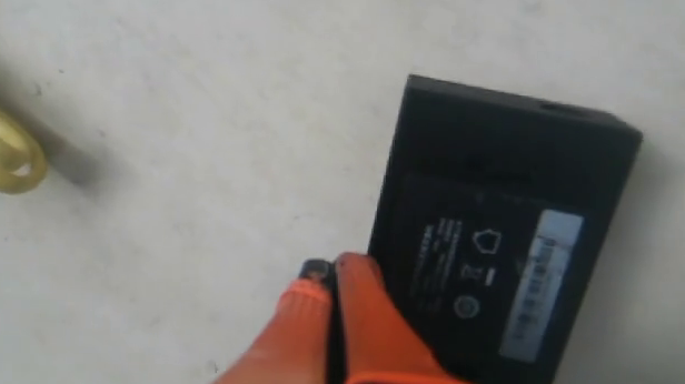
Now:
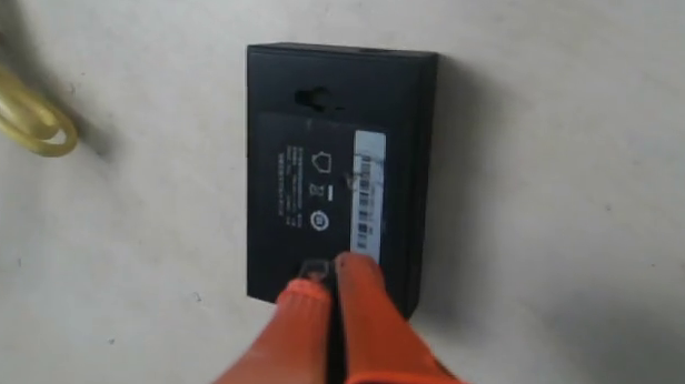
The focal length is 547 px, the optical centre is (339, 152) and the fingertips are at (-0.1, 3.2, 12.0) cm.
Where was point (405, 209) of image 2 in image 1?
[580, 297]
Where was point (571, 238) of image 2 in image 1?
out of view
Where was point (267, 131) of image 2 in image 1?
[413, 197]
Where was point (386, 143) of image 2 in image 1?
[581, 228]
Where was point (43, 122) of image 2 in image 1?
[12, 147]
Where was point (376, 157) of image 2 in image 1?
[563, 241]
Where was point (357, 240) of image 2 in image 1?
[514, 330]
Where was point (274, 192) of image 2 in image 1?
[408, 270]
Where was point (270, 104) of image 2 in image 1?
[426, 166]
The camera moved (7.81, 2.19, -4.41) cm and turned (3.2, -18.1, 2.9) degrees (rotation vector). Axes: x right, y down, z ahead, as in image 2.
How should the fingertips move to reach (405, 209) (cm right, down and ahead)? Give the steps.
Same point in image 1: (580, 297)
Lens distortion: small
Without the rotation = (580, 297) rotated by (-3.2, 18.1, -2.9) degrees = (848, 348)
Disparity in x = 848 - 405 = 443 px
Pixels from centre = 848 - 339 = 509 px
Depth = (focal length * move right - pixels from centre * move ahead) / disparity = (547 * 7.81 - 509 * (-4.41)) / 443 = (4272.07 - (-2244.69)) / 443 = 6516.76 / 443 = 14.7 cm
Right of the camera = (x - centre x) * depth / focal length = (405 - 339) * 14.7 / 547 = 1.8 cm
Down from the camera = (y - centre y) * depth / focal length = (209 - 152) * 14.7 / 547 = 1.5 cm
From the fingertips = (right, down, depth) - fingertips = (1.8, 1.5, 14.7) - (-0.1, 3.2, 12.0) = (1.9, -1.7, 2.7) cm
Between the fingers? no
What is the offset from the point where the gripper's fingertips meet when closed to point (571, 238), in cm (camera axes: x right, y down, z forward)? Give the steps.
Same point in image 1: out of view, so can't triangulate
Depth: about 15.3 cm
Right of the camera = (x - centre x) * depth / focal length = (571 - 339) * 15.3 / 547 = 6.5 cm
Down from the camera = (y - centre y) * depth / focal length = (238 - 152) * 15.3 / 547 = 2.4 cm
From the fingertips = (right, down, depth) - fingertips = (6.5, 2.4, 15.3) - (-0.1, 3.2, 12.0) = (6.6, -0.8, 3.3) cm
Between the fingers? no
